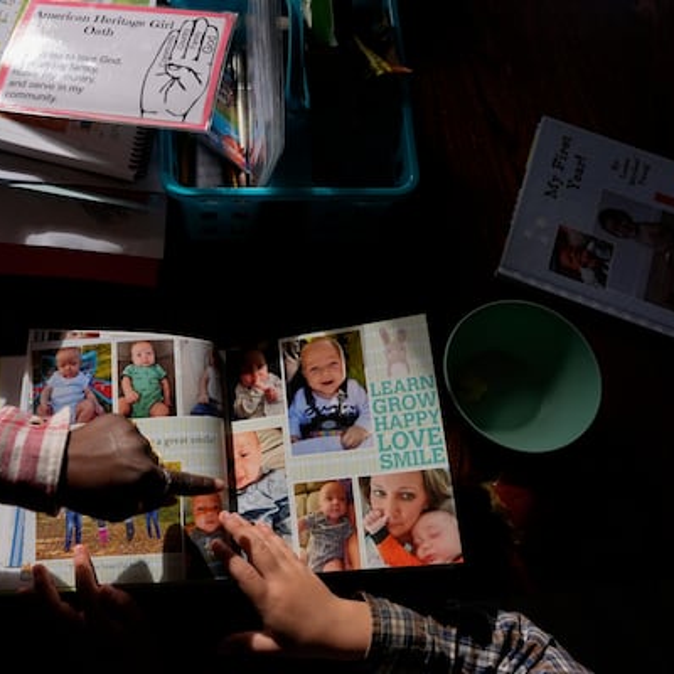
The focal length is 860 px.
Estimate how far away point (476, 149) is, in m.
0.812
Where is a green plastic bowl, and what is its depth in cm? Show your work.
Pixel: (523, 376)
Endpoints: (457, 324), (587, 428)
Size in the image = sqrt((587 - 457)^2 + (428 - 324)^2) = 166 px
True size ≈ 14.2 cm
Distance from the camera = focal length * true size / size in the image = 860 * 14.2 / 166 = 73.6 cm
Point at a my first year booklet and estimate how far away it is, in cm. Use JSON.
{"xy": [253, 435], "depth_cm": 72.6}
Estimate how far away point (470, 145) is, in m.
0.813
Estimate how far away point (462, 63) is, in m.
0.829
